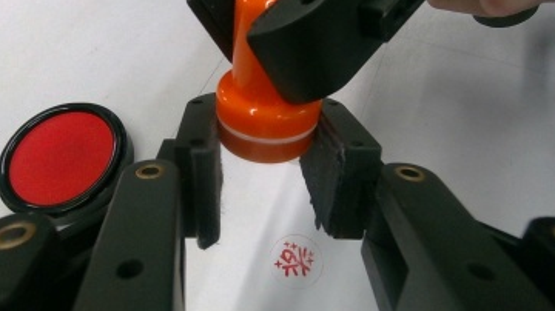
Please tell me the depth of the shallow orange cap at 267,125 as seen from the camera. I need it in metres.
Approximately 0.079 m
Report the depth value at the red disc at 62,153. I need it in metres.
Approximately 0.175 m
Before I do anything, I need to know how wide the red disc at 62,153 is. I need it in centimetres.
Approximately 5.5 cm
